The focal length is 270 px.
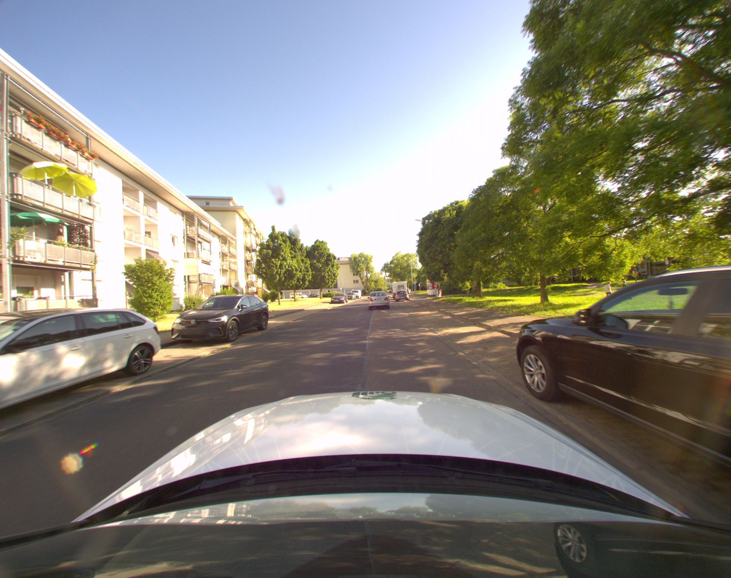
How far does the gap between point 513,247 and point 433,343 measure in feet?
28.0

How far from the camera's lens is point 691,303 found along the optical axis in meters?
2.05

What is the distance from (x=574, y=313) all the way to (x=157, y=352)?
313 inches

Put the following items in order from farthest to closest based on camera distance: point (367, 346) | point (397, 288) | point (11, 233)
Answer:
point (397, 288), point (11, 233), point (367, 346)

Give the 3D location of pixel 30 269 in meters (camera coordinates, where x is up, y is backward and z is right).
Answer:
(0.94, -14.13, -17.59)

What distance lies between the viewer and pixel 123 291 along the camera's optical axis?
21.8m

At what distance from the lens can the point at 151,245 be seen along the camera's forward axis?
25704 mm

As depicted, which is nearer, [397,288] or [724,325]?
[724,325]

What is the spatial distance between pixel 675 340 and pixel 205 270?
133ft

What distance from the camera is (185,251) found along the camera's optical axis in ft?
106

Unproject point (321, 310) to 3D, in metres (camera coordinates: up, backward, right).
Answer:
(-2.08, -25.24, -4.54)

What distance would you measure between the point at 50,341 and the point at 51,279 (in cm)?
1812

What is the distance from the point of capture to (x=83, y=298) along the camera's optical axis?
15532 millimetres

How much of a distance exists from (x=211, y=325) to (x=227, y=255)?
4205 centimetres

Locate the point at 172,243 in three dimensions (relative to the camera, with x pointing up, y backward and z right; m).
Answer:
(4.85, -31.11, -22.53)

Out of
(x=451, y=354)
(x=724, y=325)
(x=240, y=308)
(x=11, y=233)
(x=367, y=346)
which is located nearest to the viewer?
(x=724, y=325)

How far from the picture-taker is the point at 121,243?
21780mm

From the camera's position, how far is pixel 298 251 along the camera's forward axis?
44.0m

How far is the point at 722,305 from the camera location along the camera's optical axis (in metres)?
2.01

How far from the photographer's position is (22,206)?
504 inches

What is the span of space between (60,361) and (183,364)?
104 inches

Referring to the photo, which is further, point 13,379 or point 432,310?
point 432,310

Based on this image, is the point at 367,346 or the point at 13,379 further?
the point at 367,346
